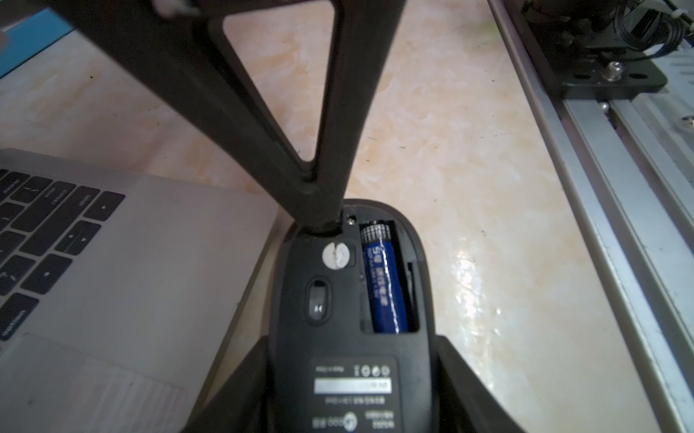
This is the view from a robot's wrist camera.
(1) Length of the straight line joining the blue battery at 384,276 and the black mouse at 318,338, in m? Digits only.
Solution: 0.028
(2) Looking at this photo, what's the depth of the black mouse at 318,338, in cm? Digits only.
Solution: 7.6
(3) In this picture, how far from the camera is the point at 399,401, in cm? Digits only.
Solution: 6.8
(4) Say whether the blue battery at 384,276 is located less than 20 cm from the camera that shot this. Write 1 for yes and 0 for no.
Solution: 1
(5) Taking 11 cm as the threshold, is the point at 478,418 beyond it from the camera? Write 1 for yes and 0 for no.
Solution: 0
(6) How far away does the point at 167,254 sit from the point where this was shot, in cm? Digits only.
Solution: 12.0
